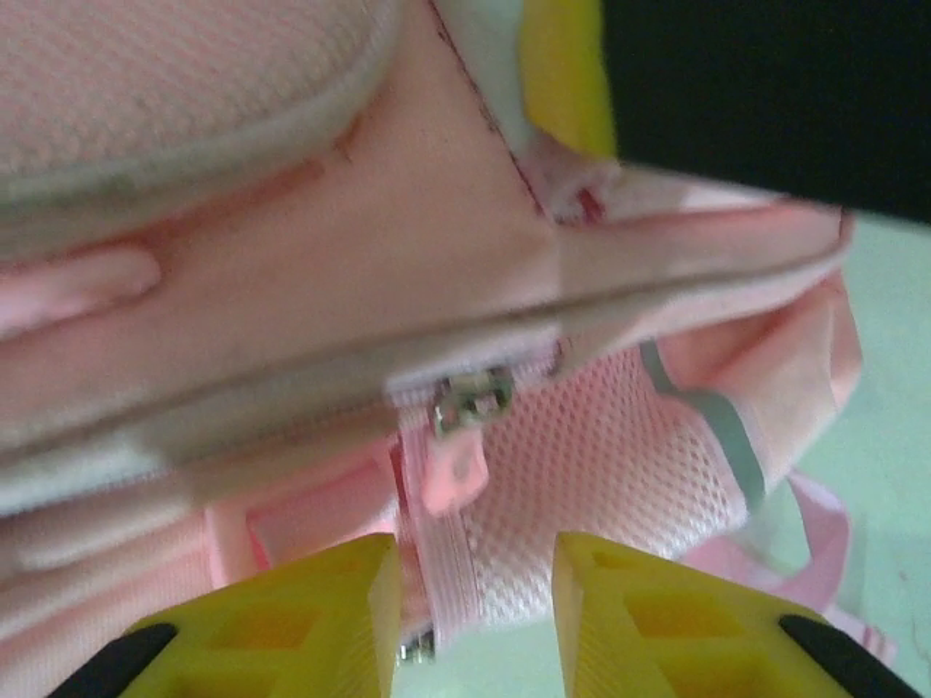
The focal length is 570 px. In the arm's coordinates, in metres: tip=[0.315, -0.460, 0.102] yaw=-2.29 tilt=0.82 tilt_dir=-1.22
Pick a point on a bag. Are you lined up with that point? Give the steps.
Bag: at (389, 333)
Spot straight below the gripper: (424, 550)
Error right in the image ~ -0.019 m
Error up in the image ~ 0.035 m
Image right, in the arm's axes = (cos(yaw), sin(yaw)) = (cos(-2.29), sin(-2.29)) = (-0.659, -0.752)
Image up, in the arm's axes = (-sin(yaw), cos(yaw)) = (0.752, -0.659)
Move = error right * image right + error up * image up = -0.019 * (-0.659, -0.752) + 0.035 * (0.752, -0.659) = (0.039, -0.009) m
Goal = tip + move = (0.315, -0.460) + (0.039, -0.009) = (0.354, -0.469) m
Distance to move = sqrt(0.039**2 + (-0.009)**2) = 0.040 m
Lined up (within 0.02 m)? 0.040 >= 0.02, so no
